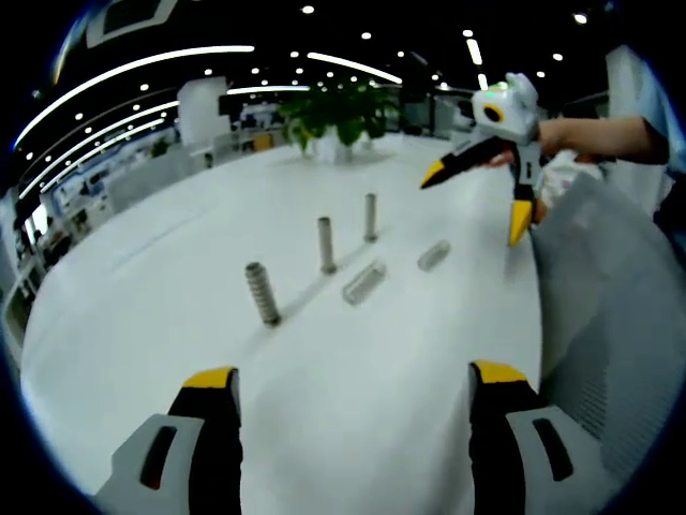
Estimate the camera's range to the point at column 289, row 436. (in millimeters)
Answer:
105 millimeters
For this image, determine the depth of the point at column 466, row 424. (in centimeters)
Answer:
10.3 centimeters
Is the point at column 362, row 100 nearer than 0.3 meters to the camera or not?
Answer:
nope
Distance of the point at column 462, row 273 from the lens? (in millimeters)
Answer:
225 millimeters
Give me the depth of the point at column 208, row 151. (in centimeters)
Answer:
217.2 centimeters
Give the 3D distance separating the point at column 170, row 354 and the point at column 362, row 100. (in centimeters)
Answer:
68.2 centimeters
